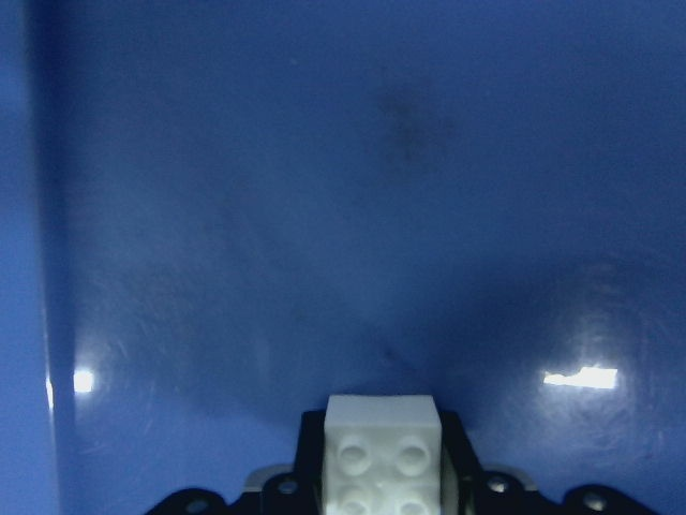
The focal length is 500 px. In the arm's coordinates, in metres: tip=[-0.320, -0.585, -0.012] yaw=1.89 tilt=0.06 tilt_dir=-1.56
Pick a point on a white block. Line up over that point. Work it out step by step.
White block: at (383, 451)
Where the gripper would land: (384, 438)
Offset right in the picture ~ -0.001 m
Offset up in the picture ~ 0.010 m (measured parallel to the ground, though from here the point appears below the landing spot)
Picture right, in the arm's axes = (cos(yaw), sin(yaw)) = (cos(1.89), sin(1.89)) = (-0.314, 0.949)
Picture up, in the arm's axes = (-sin(yaw), cos(yaw)) = (-0.949, -0.314)
Move = offset right * picture right + offset up * picture up = -0.001 * (-0.314, 0.949) + 0.010 * (-0.949, -0.314) = (-0.009, -0.004) m
New position = tip + move = (-0.320, -0.585) + (-0.009, -0.004) = (-0.329, -0.589) m
Distance to move = sqrt((-0.009)**2 + (-0.004)**2) = 0.010 m
Already lined up (within 0.02 m)? 0.010 < 0.02, so yes
